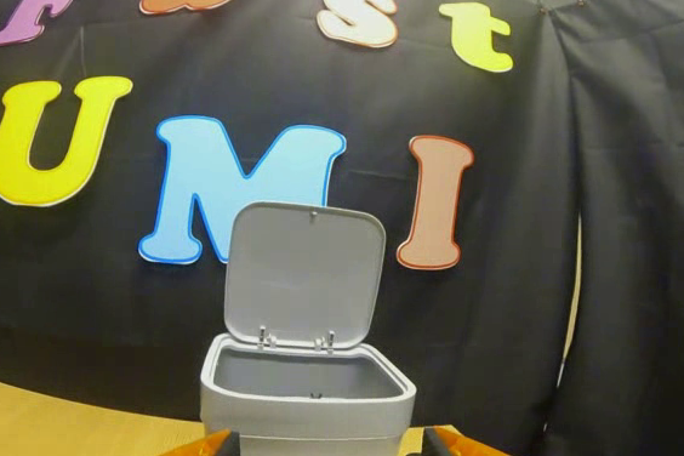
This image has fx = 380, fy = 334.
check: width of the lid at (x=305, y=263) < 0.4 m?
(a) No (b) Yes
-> b
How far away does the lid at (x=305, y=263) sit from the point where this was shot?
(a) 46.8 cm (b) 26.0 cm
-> a
